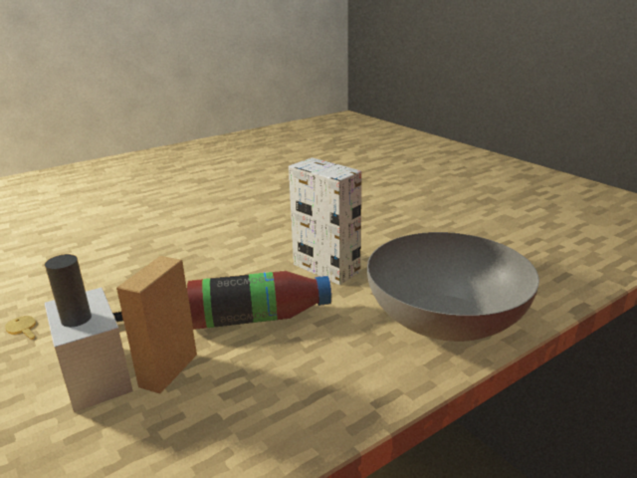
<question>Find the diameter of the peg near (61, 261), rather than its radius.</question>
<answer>roughly 1.0 inches</answer>
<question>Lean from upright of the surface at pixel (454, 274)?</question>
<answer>roughly 48 degrees</answer>
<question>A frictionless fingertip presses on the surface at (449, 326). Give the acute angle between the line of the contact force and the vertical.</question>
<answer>roughly 76 degrees</answer>
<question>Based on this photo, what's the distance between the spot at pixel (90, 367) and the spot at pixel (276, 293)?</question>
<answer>roughly 7.0 inches</answer>
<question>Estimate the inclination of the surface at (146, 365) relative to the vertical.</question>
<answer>roughly 0 degrees</answer>
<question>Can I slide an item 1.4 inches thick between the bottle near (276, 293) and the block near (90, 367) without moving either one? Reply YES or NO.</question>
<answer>YES</answer>
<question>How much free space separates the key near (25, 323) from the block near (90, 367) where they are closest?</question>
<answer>roughly 2.3 inches</answer>
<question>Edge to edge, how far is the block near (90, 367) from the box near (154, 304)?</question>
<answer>roughly 0.2 inches</answer>
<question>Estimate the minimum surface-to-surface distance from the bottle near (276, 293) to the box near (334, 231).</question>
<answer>roughly 1.5 inches</answer>
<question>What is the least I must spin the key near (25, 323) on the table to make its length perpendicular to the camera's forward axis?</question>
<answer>roughly 45 degrees</answer>
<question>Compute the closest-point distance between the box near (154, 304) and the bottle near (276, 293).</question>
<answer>roughly 0.8 inches</answer>
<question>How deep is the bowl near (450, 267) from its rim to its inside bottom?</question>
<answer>roughly 2.2 inches</answer>
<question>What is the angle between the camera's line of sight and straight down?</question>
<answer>roughly 64 degrees</answer>
